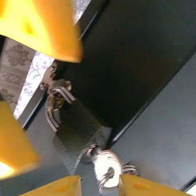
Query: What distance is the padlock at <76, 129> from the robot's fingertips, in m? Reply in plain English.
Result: Right now, the padlock at <76, 129> is 0.042 m from the gripper tips.
